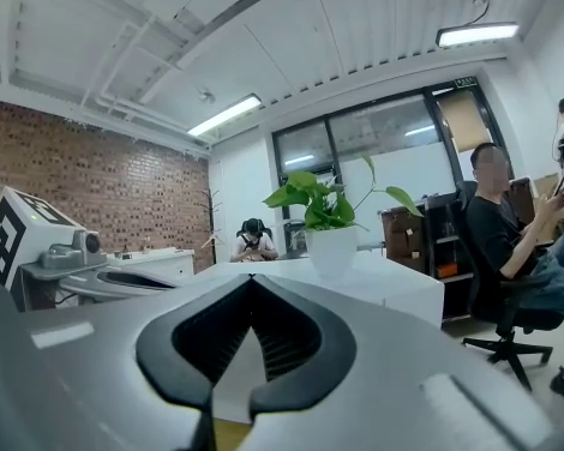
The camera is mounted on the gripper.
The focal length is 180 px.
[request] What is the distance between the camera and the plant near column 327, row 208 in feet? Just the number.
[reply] 1.0
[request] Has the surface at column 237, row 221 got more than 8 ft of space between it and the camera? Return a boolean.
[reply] True
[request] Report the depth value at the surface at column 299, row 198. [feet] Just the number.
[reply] 1.0
